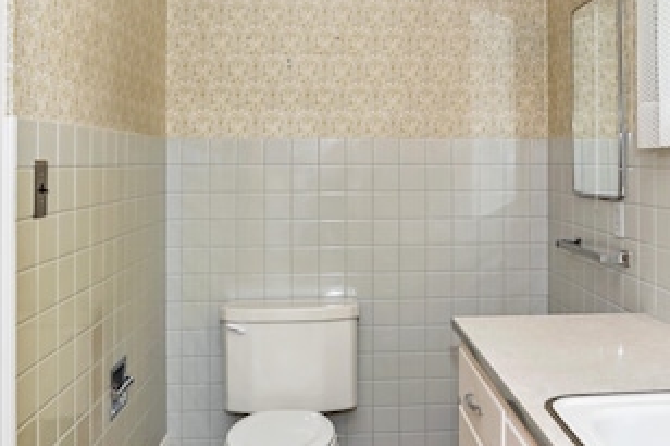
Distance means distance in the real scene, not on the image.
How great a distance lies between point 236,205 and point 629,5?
1.63 metres

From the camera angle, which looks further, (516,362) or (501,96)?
(501,96)

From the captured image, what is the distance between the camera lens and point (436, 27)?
2.53 m

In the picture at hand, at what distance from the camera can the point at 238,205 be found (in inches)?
102

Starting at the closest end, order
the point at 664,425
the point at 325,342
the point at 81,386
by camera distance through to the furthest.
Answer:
the point at 664,425 < the point at 81,386 < the point at 325,342

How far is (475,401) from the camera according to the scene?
1.55m

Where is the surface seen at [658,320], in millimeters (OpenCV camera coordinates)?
(899, 269, 1684)

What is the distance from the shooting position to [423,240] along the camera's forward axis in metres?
2.60

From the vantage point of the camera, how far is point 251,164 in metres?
2.58

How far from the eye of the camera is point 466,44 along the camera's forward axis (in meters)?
2.54

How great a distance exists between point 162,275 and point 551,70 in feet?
5.86

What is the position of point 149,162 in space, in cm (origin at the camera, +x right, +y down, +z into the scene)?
(-67, -23, 236)

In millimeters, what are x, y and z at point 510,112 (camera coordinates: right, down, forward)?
(749, -473, 2574)

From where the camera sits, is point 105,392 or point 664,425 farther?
point 105,392

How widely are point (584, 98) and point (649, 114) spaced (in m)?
0.57

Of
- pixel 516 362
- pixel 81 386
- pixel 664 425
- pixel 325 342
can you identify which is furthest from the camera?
pixel 325 342

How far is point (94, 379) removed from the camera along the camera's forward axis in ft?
6.19

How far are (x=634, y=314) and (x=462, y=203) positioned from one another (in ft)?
3.09

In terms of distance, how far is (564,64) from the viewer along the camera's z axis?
2340mm

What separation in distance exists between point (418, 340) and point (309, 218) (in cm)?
68

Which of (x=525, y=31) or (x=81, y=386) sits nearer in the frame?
(x=81, y=386)

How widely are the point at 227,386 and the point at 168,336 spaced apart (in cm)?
35

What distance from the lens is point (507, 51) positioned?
255 centimetres
